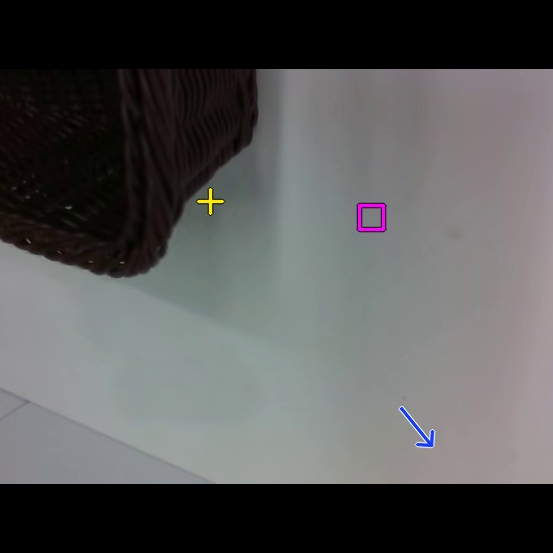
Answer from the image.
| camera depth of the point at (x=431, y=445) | 29.1 cm. |
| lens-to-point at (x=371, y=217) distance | 26.0 cm. |
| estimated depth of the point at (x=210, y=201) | 29.9 cm. |
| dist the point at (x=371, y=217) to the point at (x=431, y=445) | 13.1 cm. |
